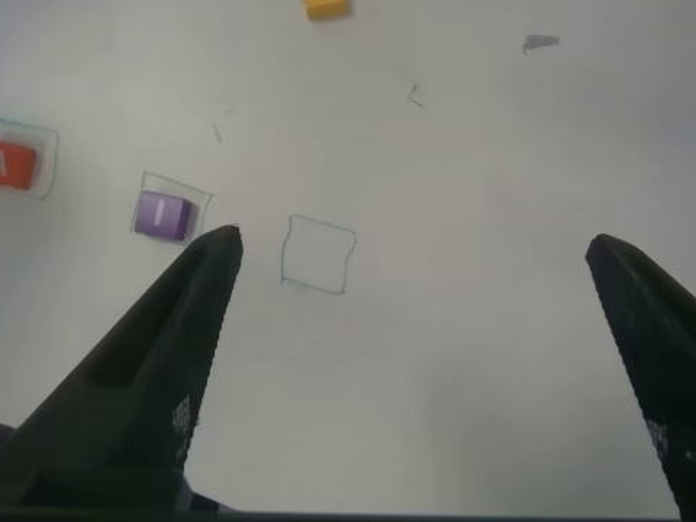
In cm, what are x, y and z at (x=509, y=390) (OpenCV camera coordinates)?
(12.0, 9.6, 33.9)

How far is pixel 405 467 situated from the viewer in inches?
13.32

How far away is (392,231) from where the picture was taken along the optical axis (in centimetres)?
34.6

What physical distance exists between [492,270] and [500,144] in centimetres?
9.5

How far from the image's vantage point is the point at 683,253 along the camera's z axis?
341 millimetres

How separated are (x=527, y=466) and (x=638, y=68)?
313 mm

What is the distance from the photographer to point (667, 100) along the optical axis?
1.134 feet

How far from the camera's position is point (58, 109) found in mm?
353

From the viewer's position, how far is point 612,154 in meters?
0.345

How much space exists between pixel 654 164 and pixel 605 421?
19.8 cm

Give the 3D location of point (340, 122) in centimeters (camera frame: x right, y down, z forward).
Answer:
(-0.5, -10.2, 34.9)

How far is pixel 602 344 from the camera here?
0.339 meters

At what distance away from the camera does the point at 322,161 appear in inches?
13.72

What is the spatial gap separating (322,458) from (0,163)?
0.996 feet

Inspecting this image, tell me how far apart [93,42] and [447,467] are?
403 mm

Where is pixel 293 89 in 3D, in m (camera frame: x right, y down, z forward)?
(-0.039, -0.126, 0.351)

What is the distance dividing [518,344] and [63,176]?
1.158 ft

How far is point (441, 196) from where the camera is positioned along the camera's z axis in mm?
346
